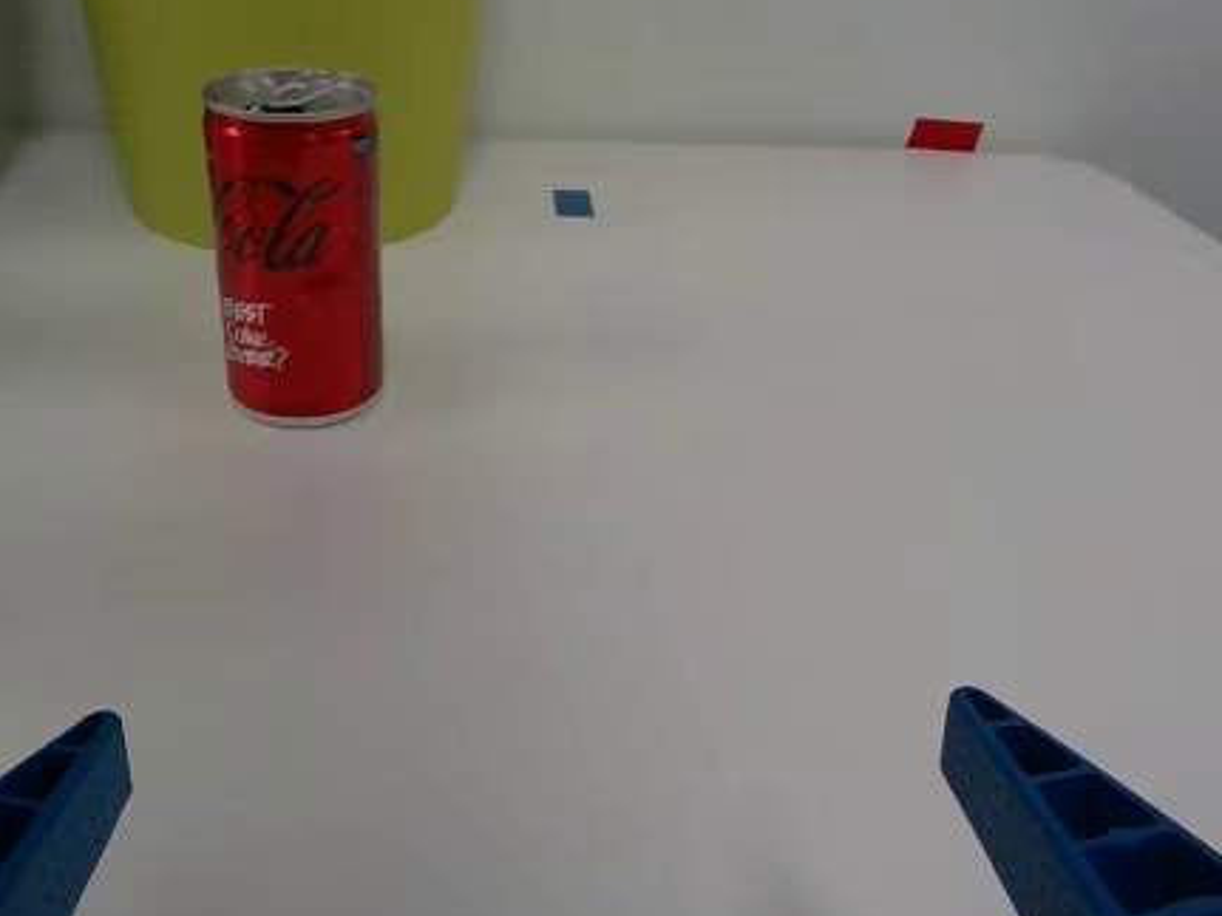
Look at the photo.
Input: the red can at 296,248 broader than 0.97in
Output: yes
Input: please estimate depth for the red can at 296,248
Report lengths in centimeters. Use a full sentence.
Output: The red can at 296,248 has a depth from the camera of 32.8cm.
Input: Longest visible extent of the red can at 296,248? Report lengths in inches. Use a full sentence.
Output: In the real world, the longest dimension of the red can at 296,248 is about 4.3in.
